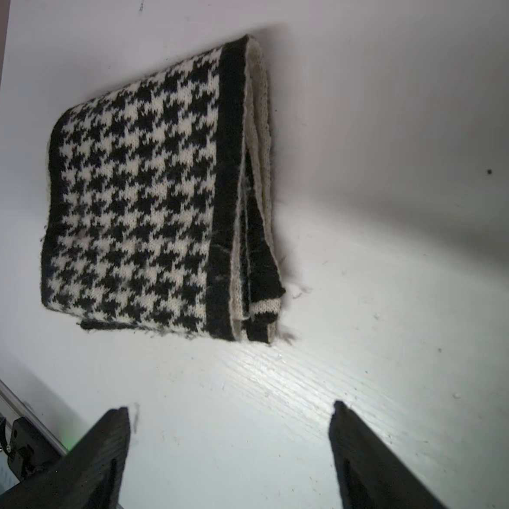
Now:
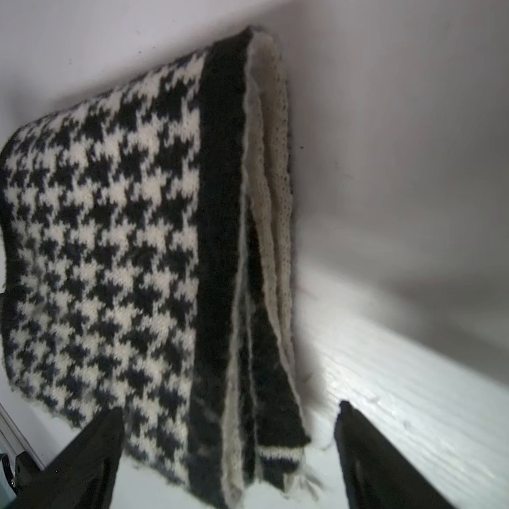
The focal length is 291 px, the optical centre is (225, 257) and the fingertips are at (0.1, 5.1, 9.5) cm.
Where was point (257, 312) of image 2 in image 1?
[250, 199]
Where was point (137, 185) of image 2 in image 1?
[174, 125]
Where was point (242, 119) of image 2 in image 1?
[243, 79]
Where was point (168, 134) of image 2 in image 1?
[198, 91]
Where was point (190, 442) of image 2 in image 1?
[208, 280]
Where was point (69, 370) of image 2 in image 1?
[108, 272]
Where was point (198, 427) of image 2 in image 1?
[214, 265]
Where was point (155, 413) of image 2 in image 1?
[181, 275]
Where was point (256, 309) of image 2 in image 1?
[249, 200]
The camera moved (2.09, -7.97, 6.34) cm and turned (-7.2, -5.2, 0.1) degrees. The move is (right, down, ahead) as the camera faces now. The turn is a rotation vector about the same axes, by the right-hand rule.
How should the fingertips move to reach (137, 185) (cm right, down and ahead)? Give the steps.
In image 1: (174, 125)
Lens distortion: small, but non-square pixels can throw off triangulation
Depth ≈ 12.8 cm
Right of the camera ≈ -3.9 cm
Down from the camera ≈ -3.0 cm
Offset = (right, down, depth) − fingertips = (-3.9, -3.0, 12.8) − (0.1, 5.1, 9.5) = (-4.0, -8.1, 3.3) cm
Between the fingers? no
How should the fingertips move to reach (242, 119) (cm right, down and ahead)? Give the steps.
In image 1: (243, 79)
Lens distortion: small, but non-square pixels can throw off triangulation
Depth ≈ 9.8 cm
Right of the camera ≈ 0.6 cm
Down from the camera ≈ -4.3 cm
Offset = (right, down, depth) − fingertips = (0.6, -4.3, 9.8) − (0.1, 5.1, 9.5) = (0.5, -9.4, 0.3) cm
Between the fingers? no
